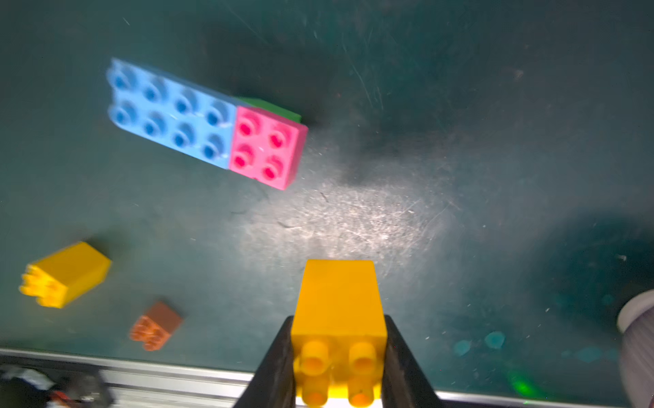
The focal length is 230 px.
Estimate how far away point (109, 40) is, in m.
0.170
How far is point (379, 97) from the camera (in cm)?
15.5
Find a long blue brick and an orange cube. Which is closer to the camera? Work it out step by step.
Long blue brick: pixel (169, 113), depth ≈ 11.5 cm
Orange cube: pixel (156, 325), depth ≈ 23.1 cm
Compare the depths: 11.5 < 23.1
Answer: long blue brick
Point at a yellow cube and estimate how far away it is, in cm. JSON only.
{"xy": [339, 300], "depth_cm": 8.9}
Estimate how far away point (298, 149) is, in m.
0.128
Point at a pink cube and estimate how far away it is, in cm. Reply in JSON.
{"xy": [267, 148], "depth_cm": 11.6}
